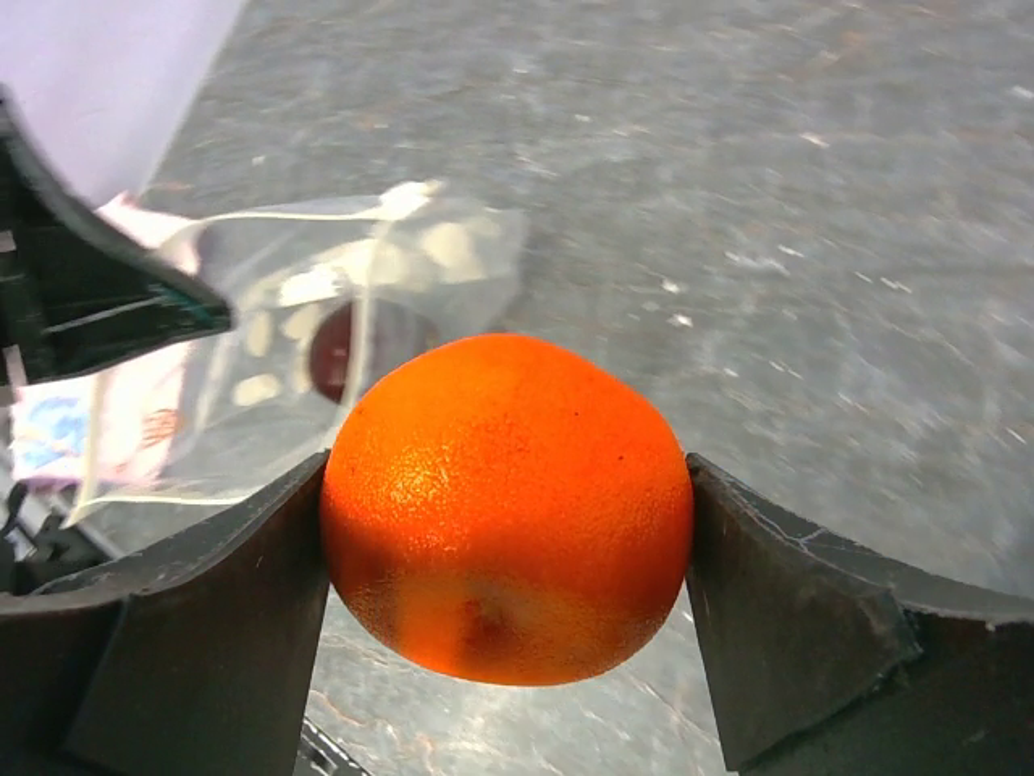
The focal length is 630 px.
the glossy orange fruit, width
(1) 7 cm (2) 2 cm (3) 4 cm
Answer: (1) 7 cm
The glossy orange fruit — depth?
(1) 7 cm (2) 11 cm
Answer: (2) 11 cm
